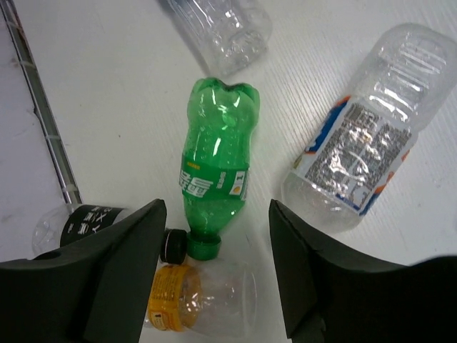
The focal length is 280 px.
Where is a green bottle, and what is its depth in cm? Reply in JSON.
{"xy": [223, 111], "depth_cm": 21.9}
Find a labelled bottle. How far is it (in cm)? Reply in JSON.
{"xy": [403, 81], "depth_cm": 19.7}
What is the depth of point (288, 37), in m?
0.272
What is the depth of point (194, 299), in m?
0.236
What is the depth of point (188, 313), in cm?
23.3
